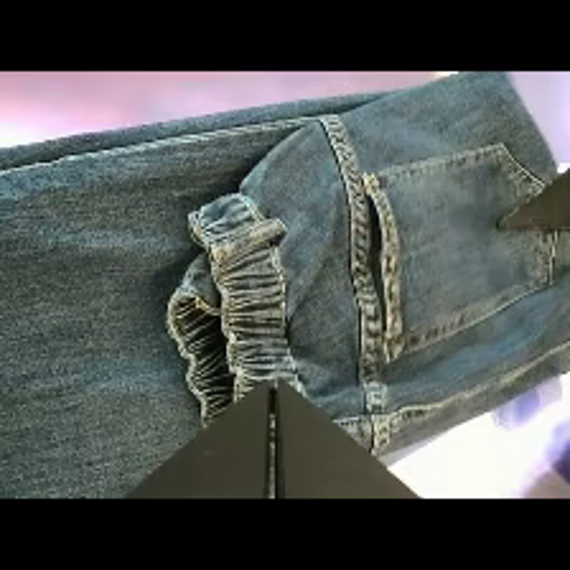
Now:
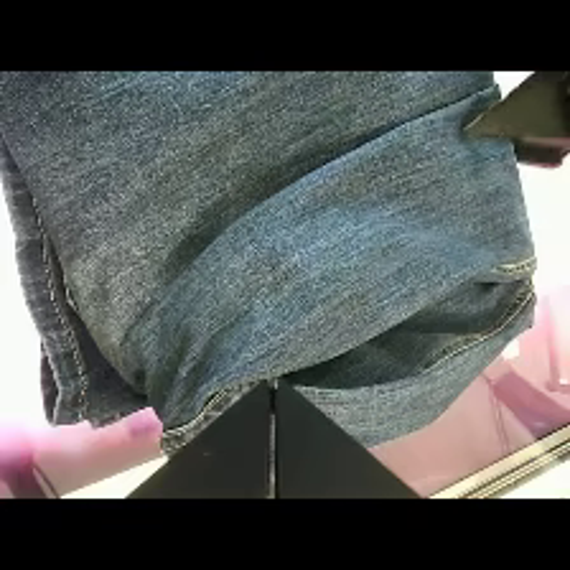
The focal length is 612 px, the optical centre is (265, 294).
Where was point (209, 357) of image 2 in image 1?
out of view
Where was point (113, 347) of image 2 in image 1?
out of view
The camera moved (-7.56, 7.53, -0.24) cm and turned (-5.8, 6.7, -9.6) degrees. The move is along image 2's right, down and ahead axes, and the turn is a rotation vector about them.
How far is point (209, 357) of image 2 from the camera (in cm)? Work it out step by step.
Same point in image 1: out of view, so can't triangulate
Depth by eye ~ 29.0 cm
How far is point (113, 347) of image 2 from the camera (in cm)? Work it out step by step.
Same point in image 1: out of view, so can't triangulate
Depth by eye ~ 31.7 cm
